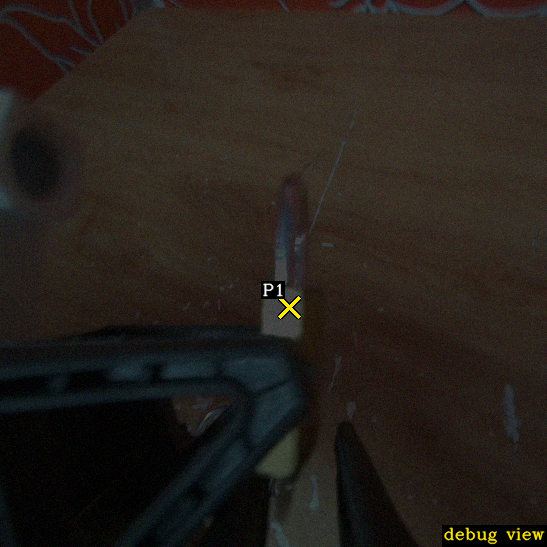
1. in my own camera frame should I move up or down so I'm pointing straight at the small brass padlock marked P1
Up.
